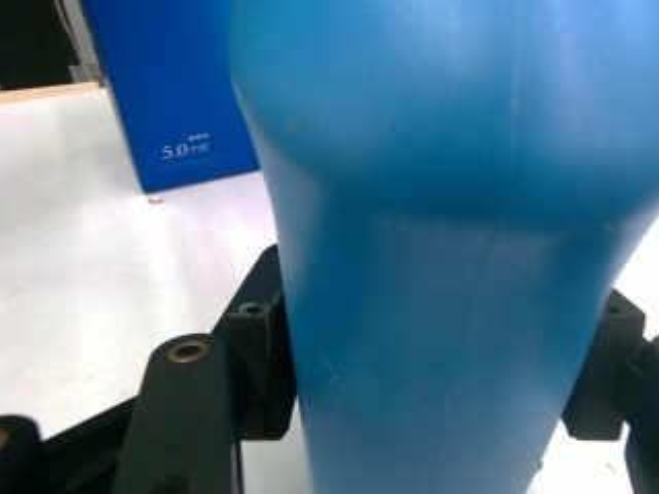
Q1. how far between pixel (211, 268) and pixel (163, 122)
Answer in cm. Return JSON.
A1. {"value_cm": 10.8}

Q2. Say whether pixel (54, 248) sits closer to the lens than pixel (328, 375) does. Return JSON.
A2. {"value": false}

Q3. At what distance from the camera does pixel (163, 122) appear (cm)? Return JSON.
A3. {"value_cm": 30.9}

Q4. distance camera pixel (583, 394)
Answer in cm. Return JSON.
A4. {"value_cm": 7.4}

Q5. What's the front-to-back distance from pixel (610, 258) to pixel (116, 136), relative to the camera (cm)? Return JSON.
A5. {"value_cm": 35.9}

